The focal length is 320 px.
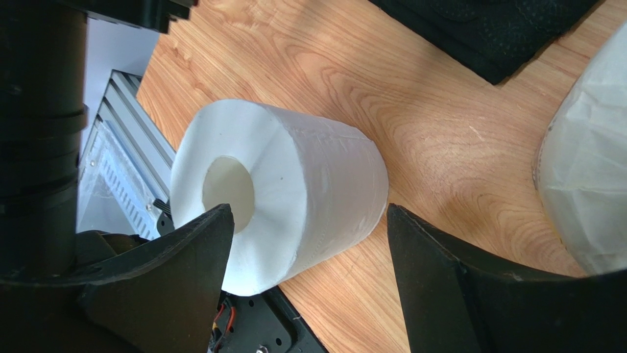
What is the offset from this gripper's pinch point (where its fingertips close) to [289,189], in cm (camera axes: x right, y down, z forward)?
(-0.8, -1.1, -1.0)

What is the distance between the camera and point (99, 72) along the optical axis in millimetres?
404

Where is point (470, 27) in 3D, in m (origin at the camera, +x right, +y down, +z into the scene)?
(0.090, -0.083, 0.176)

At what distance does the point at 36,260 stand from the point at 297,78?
0.202m

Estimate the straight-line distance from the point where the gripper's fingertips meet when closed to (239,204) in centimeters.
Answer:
4.0

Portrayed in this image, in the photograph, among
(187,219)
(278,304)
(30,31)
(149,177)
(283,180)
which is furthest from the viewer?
(149,177)

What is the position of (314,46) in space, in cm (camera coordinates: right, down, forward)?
(0.4, -10.1, 24.6)

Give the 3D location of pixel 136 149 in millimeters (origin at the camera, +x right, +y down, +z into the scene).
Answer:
(-212, -31, 385)

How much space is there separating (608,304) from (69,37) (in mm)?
140

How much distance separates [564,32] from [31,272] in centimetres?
25.5

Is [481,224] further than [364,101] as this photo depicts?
No

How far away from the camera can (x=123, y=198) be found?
0.400m

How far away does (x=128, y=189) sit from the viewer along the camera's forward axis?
0.394 meters

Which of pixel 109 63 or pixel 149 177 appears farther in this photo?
pixel 109 63

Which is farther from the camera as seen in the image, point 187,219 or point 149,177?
point 149,177

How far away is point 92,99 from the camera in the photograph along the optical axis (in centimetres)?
42.1

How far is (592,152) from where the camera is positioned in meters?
0.072

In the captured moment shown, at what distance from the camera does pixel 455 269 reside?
75mm

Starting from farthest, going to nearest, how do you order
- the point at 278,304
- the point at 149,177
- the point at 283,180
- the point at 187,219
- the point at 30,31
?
the point at 149,177 → the point at 278,304 → the point at 187,219 → the point at 283,180 → the point at 30,31

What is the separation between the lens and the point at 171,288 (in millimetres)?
86

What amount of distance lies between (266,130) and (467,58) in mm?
124

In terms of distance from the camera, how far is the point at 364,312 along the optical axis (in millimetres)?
229

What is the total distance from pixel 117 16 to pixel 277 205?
9.0cm

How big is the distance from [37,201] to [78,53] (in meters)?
0.051

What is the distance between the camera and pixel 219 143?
0.538 ft

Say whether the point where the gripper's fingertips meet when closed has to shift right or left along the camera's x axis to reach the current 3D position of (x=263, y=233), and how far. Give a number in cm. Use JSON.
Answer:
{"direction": "left", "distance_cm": 2.1}

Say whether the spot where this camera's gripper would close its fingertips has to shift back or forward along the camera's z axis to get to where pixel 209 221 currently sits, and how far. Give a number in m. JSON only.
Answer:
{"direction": "back", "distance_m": 0.032}
